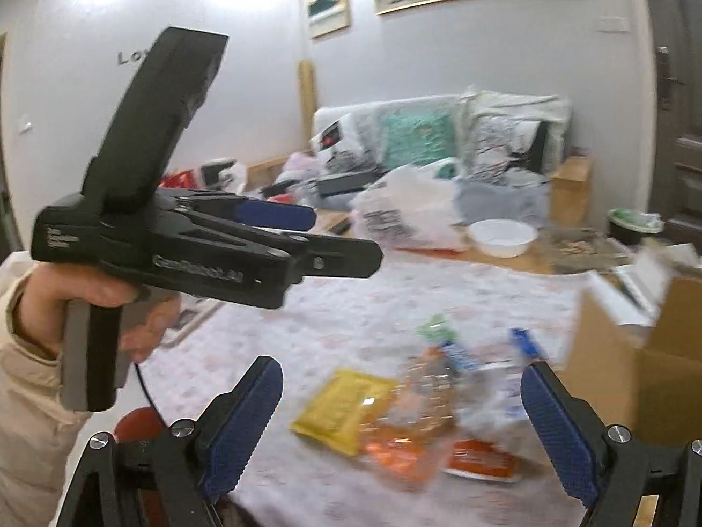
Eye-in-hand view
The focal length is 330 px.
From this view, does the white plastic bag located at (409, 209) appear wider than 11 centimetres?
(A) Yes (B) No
A
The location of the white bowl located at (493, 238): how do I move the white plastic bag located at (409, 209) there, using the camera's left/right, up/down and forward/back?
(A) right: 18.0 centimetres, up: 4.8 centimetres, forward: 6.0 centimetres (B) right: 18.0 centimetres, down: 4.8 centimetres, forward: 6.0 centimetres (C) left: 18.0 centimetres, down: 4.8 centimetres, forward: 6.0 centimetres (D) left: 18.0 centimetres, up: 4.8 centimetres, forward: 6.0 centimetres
B
